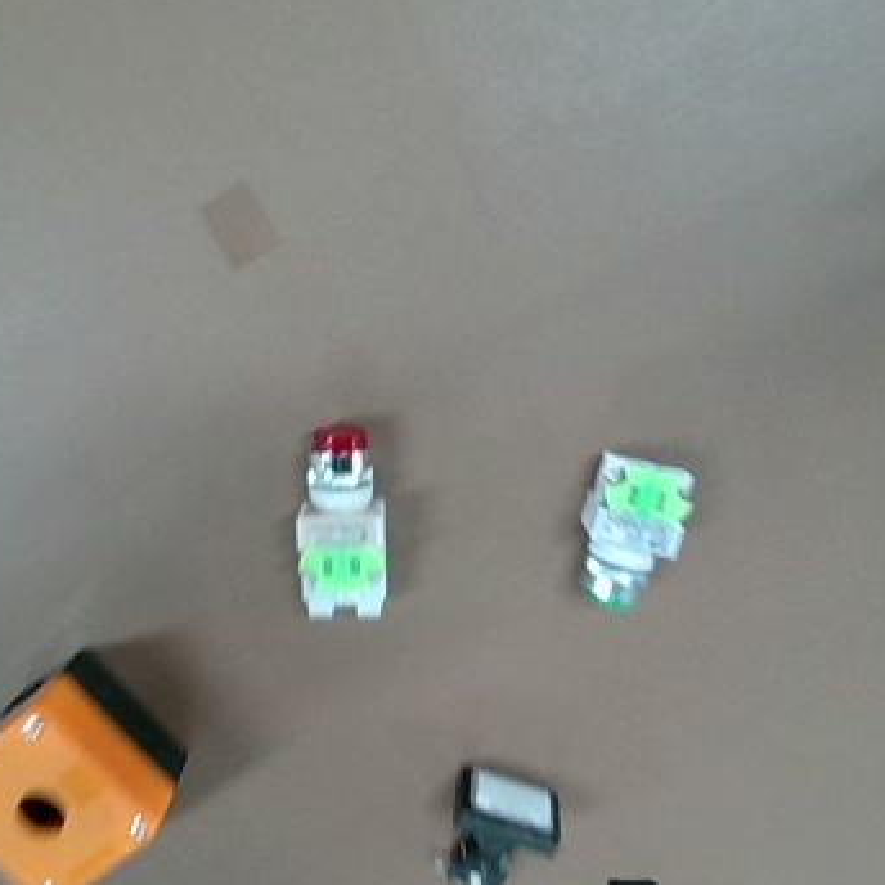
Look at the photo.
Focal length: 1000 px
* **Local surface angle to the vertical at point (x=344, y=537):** 88 degrees
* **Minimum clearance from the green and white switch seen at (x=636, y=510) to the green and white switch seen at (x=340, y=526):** 8.2 centimeters
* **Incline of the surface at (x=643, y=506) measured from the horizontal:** 8 degrees
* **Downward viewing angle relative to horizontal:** 77 degrees
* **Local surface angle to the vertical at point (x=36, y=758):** 88 degrees
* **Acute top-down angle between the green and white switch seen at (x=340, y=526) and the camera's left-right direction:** 89 degrees
